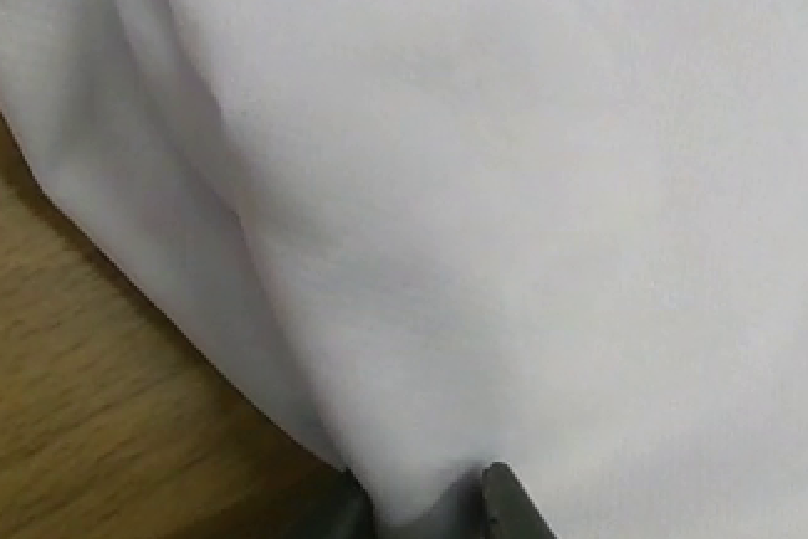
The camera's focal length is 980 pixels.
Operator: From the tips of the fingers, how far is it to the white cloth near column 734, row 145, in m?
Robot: ~0.07 metres
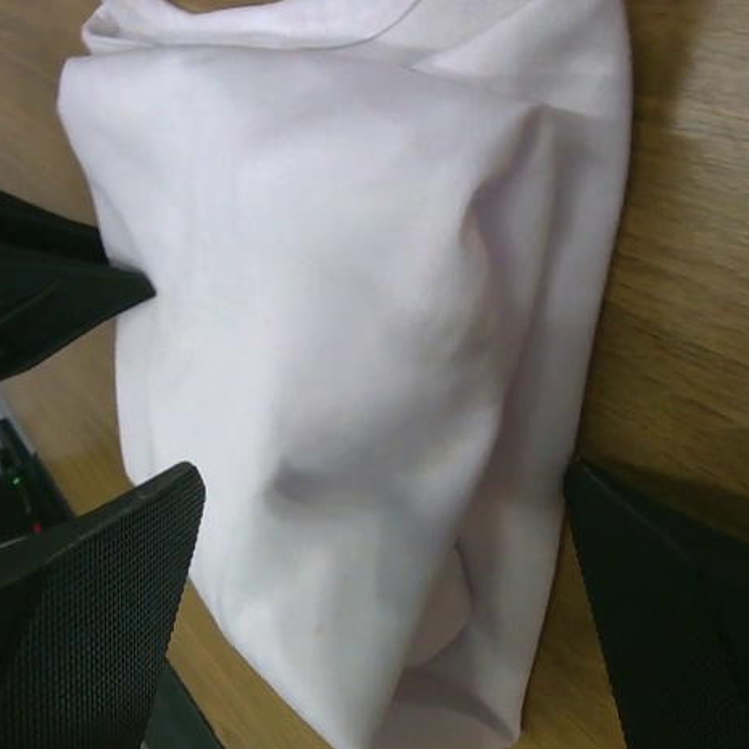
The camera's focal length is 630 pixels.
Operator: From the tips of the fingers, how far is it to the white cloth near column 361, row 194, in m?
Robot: ~0.06 metres
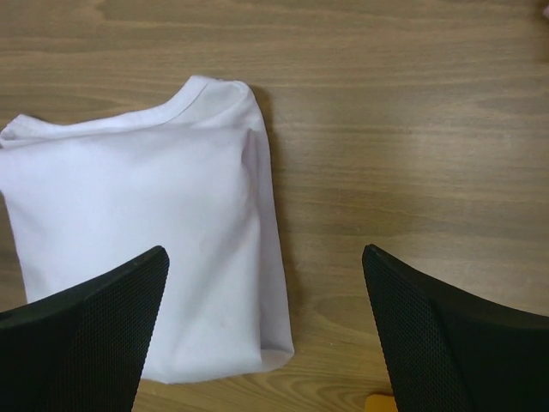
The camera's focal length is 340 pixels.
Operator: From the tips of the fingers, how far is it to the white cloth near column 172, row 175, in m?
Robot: ~0.10 metres
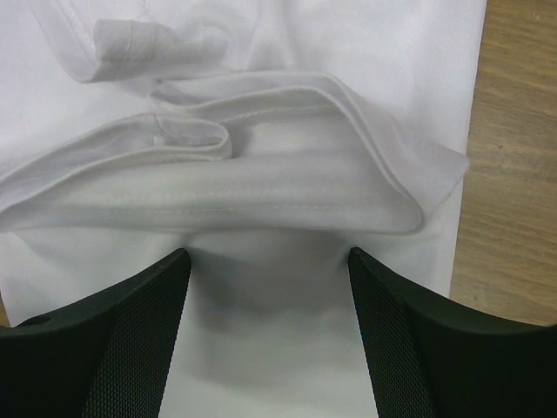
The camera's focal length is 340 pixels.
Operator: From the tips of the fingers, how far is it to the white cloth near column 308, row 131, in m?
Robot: ~0.06 metres
